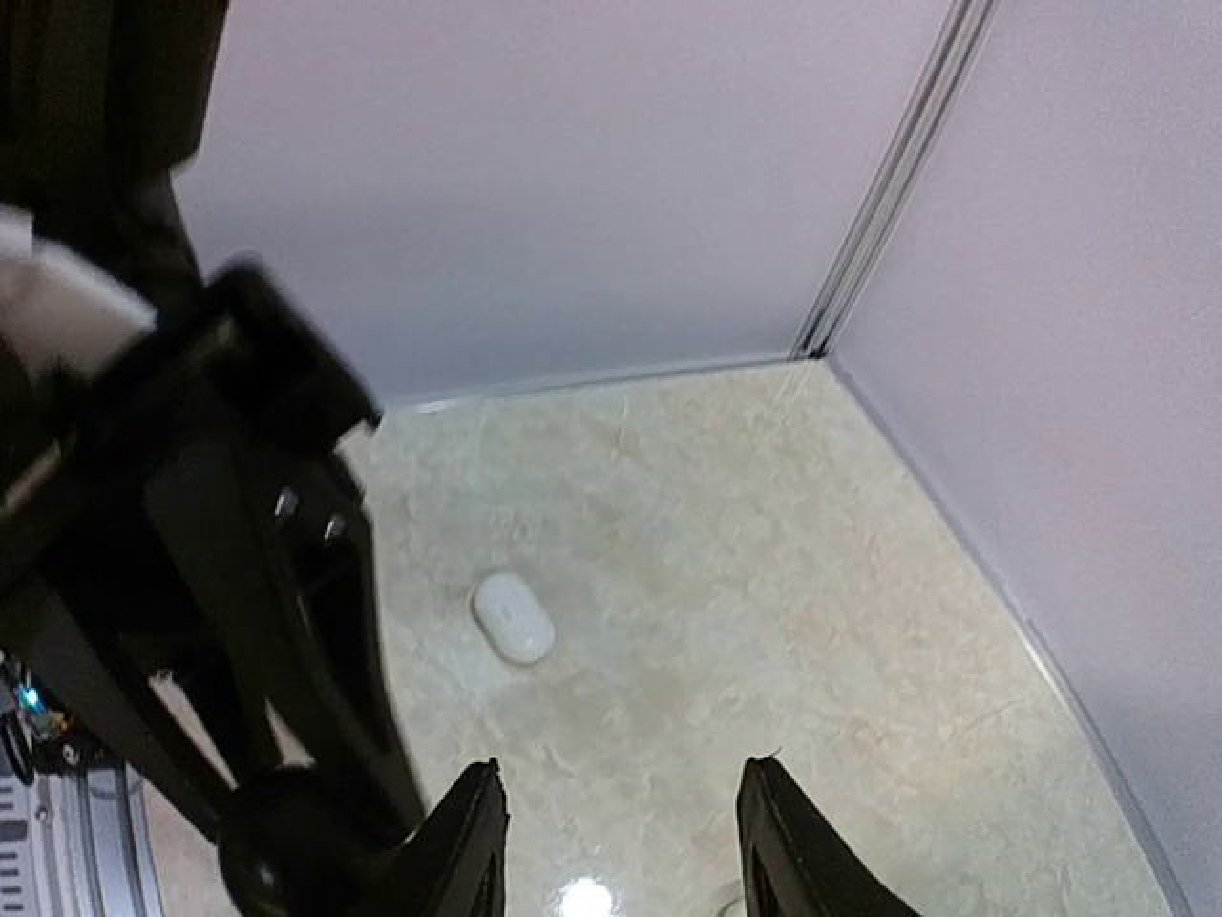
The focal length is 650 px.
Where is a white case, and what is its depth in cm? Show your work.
Pixel: (512, 618)
Opposite edges: (485, 579), (539, 660)
Span in the image = √((539 − 485)² + (660 − 579)²) = 97 px
Physical span ≈ 6.5 cm
Depth = focal length × physical span ÷ span in the image = 650 × 6.5 ÷ 97 = 43.6 cm
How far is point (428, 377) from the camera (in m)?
0.589
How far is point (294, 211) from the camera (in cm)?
41.1
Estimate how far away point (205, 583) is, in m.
0.089
